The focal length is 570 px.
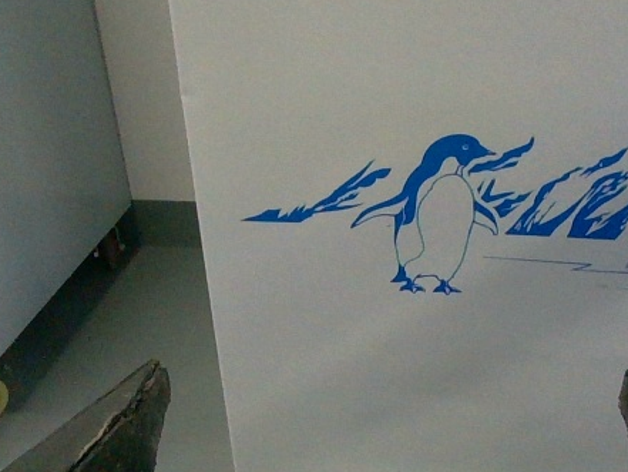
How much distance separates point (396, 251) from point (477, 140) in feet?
0.341

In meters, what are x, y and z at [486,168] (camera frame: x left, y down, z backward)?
(-0.119, -0.046, -0.390)

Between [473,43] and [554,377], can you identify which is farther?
[554,377]

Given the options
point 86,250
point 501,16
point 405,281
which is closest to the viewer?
point 501,16

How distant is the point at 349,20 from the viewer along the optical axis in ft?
1.184

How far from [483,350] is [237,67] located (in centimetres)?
29.1

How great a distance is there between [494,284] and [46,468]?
15.78 inches

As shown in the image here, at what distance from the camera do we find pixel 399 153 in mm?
396

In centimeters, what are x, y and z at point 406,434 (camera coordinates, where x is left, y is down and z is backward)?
(-8.7, 18.7, -52.3)

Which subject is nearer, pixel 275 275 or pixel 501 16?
pixel 501 16

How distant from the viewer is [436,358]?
475mm

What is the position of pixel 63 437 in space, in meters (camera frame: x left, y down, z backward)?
(0.033, 0.027, -0.076)

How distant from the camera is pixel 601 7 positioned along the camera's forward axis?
0.333m

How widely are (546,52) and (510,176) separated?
8.3 centimetres

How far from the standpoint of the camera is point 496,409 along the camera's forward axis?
0.489m

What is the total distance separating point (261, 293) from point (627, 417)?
0.392m

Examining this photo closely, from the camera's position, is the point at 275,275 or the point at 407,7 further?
the point at 275,275

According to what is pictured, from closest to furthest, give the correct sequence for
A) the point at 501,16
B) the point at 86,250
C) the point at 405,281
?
the point at 501,16
the point at 405,281
the point at 86,250

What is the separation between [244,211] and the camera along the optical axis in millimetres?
440

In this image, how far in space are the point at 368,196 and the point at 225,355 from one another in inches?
8.16

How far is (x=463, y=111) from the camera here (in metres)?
0.375

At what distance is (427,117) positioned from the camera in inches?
15.00

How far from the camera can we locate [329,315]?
47.3cm
